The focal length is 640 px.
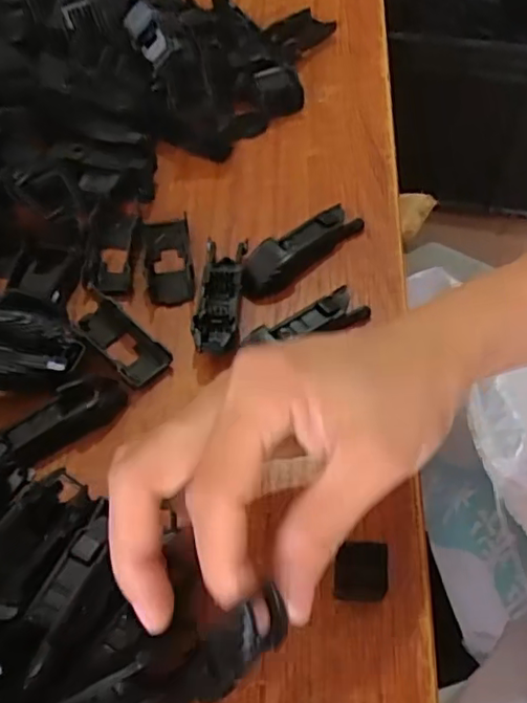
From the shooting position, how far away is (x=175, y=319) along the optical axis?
1.049ft

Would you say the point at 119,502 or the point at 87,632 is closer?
the point at 119,502

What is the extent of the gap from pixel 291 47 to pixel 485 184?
2.661 feet

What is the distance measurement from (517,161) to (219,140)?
2.858 ft

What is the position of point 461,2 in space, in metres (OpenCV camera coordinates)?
(0.366, -0.635, 1.233)

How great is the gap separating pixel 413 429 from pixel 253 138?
25.4 centimetres

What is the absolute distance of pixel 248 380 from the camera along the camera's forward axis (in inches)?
7.33

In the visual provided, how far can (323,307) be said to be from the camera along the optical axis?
30.4 centimetres

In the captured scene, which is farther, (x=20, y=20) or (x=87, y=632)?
(x=20, y=20)

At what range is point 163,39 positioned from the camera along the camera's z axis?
1.196ft

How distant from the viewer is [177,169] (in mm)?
379

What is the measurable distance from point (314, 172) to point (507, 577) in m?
0.367

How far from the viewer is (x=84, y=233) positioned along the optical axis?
0.342 metres

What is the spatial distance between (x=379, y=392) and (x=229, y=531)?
60 mm

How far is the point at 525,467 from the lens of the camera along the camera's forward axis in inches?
14.08

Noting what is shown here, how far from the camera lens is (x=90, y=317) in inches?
12.60

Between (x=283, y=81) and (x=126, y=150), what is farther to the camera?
(x=283, y=81)

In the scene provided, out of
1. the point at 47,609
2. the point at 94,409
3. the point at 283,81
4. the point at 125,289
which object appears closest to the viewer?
the point at 47,609

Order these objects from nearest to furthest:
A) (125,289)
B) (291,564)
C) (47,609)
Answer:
(291,564)
(47,609)
(125,289)

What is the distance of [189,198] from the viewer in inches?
14.29

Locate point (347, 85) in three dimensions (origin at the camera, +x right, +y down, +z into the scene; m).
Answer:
(0.053, -0.163, 0.415)

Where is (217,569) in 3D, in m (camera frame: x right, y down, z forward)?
(-0.013, 0.060, 0.172)

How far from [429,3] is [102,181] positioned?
1.092 metres
